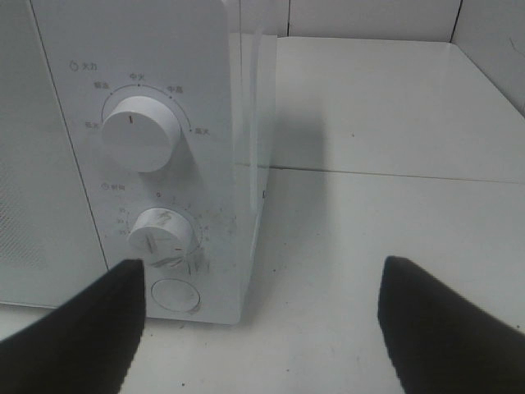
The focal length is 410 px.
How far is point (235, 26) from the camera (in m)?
0.206
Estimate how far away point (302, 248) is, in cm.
40.6
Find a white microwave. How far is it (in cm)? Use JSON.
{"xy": [137, 104], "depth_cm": 20.5}
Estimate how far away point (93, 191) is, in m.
0.250
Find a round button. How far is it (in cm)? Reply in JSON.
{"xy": [174, 295], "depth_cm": 29.6}
